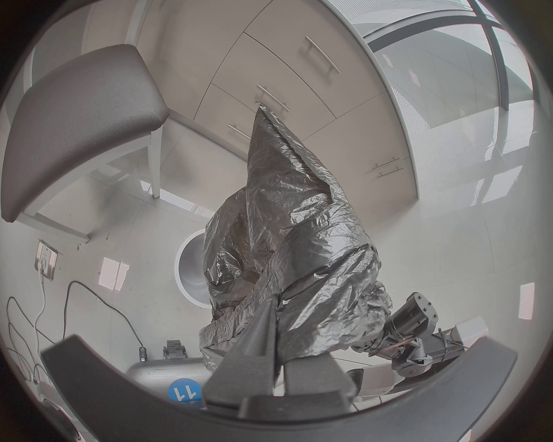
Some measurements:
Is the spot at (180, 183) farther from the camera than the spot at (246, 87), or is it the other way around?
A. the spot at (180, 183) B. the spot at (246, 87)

A.

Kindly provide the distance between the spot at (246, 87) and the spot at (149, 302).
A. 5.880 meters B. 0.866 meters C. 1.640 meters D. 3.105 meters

B.

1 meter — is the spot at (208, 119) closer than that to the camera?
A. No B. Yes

B.

